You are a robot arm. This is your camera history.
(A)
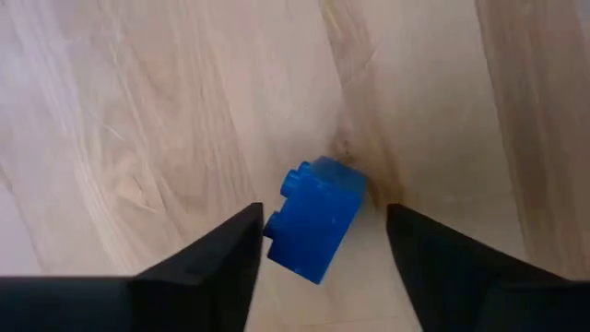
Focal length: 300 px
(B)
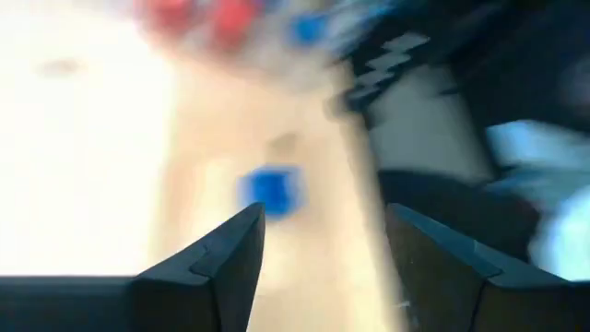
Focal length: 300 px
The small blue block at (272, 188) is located 119 mm from the end effector's fingertips.
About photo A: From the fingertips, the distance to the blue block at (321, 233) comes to 16 mm.
